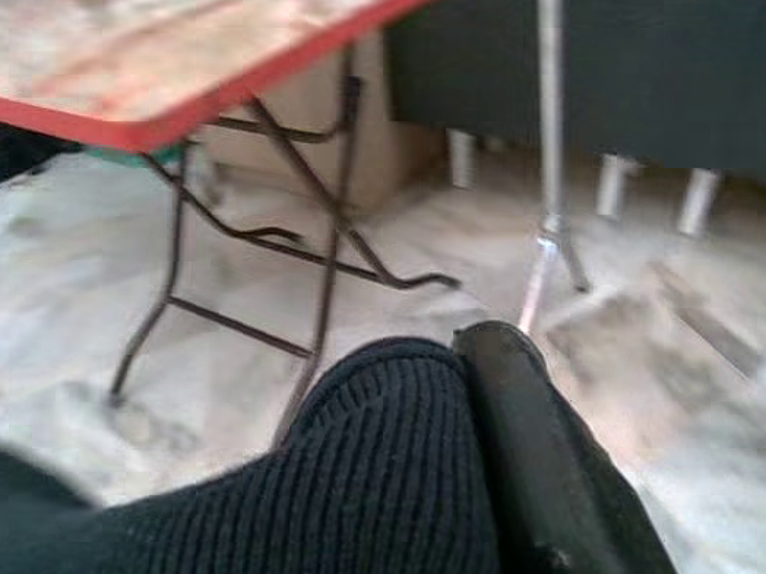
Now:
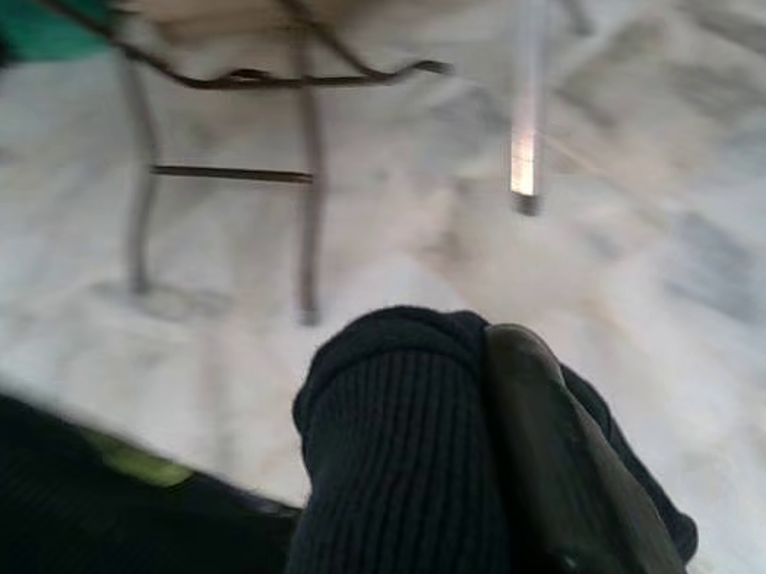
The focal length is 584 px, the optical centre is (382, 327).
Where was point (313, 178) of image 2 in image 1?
[312, 354]
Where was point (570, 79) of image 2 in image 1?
[562, 327]
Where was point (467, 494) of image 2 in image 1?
on the gripper
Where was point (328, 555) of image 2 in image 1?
on the gripper
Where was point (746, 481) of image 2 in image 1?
out of view
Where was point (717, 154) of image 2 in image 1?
[676, 438]
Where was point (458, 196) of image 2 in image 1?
hidden
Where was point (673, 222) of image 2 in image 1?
hidden
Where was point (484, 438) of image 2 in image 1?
on the gripper
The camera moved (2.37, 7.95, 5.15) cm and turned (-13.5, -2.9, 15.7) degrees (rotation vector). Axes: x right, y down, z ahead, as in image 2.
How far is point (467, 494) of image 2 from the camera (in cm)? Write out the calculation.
Same point in image 1: it moves with the camera, so can't triangulate
Estimated depth ≈ 6.0 cm
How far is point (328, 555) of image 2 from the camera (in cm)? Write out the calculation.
Same point in image 1: it moves with the camera, so can't triangulate
Estimated depth ≈ 6.0 cm
